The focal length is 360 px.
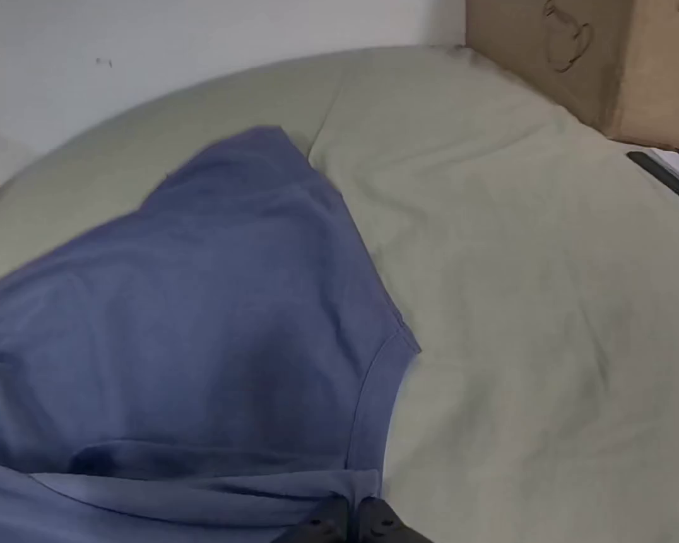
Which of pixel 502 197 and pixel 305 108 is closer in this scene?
pixel 502 197

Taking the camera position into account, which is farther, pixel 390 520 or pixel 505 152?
pixel 505 152

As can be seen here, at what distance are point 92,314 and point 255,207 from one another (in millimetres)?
165

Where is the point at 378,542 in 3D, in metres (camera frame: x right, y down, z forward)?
(0.009, 0.063, 0.067)

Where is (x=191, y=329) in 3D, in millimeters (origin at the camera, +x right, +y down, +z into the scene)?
(-100, 36, 227)

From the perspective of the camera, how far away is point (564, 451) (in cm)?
14.0

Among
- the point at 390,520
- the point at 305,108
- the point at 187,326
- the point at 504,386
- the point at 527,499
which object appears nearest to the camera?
the point at 390,520

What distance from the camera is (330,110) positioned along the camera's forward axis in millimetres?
469

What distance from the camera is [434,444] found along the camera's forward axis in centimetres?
15.4

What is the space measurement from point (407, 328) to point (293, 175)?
0.605ft

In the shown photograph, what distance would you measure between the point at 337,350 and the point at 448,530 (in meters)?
0.112

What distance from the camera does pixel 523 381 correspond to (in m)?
0.171

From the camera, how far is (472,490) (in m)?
0.135

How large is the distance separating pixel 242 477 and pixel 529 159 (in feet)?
1.230

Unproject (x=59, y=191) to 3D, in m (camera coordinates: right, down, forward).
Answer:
(-0.485, -0.169, 0.508)

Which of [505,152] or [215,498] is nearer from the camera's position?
[215,498]

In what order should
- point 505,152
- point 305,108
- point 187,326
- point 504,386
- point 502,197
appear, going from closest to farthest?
1. point 504,386
2. point 187,326
3. point 502,197
4. point 505,152
5. point 305,108

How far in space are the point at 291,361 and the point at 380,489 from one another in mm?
87

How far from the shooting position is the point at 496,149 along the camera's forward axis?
350 mm

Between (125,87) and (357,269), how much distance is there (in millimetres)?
964

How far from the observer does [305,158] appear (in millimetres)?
347

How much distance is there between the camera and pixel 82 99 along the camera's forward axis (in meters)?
0.788

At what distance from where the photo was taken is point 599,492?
12.1 centimetres
